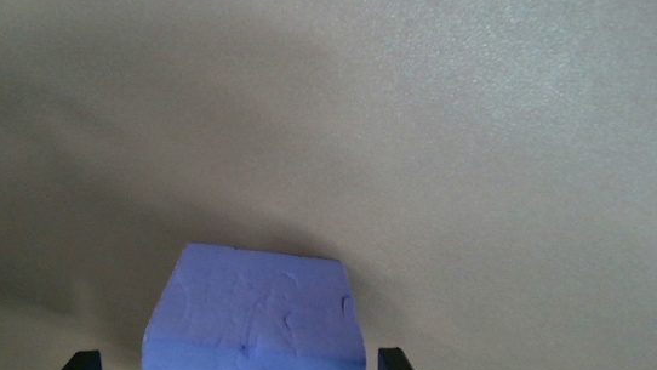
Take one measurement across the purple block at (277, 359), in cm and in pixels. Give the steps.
Actual span: about 5.5 cm
Edge pixels: (143, 357), (364, 361)
Span in pixels = sqrt((364 - 143)^2 + (361 - 357)^2) = 221 px
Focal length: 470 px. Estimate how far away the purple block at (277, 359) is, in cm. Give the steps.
Distance = focal length * actual span / span in pixels = 470 * 5.5 / 221 = 11.7 cm
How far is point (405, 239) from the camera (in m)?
0.171
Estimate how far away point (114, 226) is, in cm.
17.4
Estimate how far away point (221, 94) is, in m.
0.158
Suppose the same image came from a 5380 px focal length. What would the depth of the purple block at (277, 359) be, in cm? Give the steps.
Distance = focal length * actual span / span in pixels = 5380 * 5.5 / 221 = 133.9 cm
